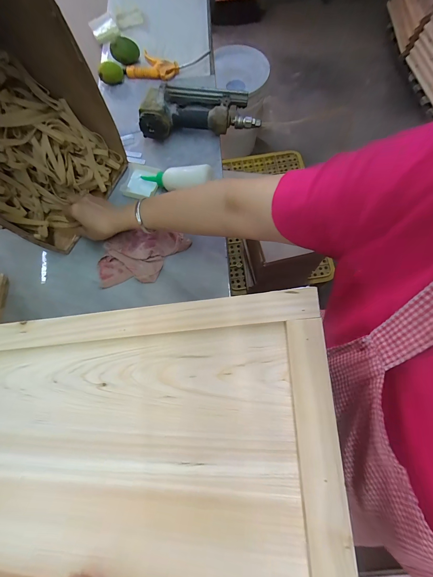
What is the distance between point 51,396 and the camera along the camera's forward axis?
0.747ft

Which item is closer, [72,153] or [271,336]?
[271,336]

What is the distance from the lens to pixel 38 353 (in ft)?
0.780

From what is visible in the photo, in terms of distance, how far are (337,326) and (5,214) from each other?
1.901ft

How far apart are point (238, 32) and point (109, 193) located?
1.988 m

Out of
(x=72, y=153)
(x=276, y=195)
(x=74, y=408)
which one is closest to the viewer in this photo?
(x=74, y=408)

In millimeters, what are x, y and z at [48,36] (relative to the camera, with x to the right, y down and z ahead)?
(-244, -366, 353)

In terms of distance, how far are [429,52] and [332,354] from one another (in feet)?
6.394

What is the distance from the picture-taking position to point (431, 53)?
1286mm

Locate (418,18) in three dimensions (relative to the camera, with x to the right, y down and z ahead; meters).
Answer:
(1.194, -1.598, 1.437)

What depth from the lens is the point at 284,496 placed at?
0.179 meters

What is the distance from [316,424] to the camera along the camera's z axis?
18.0 cm

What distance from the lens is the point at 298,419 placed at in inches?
7.38

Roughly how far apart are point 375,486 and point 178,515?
0.544 ft

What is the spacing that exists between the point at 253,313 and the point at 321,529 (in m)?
0.155

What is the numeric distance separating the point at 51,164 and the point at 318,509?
0.618 m

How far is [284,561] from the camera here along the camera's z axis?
0.555 ft

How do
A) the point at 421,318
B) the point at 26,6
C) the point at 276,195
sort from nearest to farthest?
the point at 421,318 → the point at 276,195 → the point at 26,6

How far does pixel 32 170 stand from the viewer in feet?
1.555

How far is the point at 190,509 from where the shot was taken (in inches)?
7.30

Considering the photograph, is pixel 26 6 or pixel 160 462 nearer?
pixel 160 462

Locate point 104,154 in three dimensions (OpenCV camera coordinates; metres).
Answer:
(-0.235, -0.280, 0.507)
